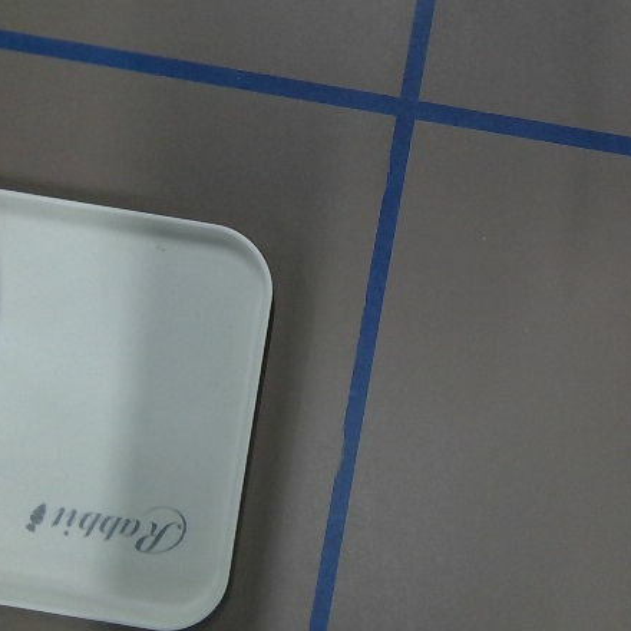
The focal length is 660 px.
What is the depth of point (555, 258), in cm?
36.8
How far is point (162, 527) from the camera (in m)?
0.370
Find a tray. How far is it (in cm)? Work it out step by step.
Location: (115, 323)
Endpoints: (52, 611), (115, 210)
Size in the image = sqrt((115 - 52)**2 + (611 - 210)**2) = 406 px
Real size ~ 22.6 cm
Depth = focal length * real size / size in the image = 660 * 22.6 / 406 = 36.7 cm
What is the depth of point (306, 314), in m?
0.368
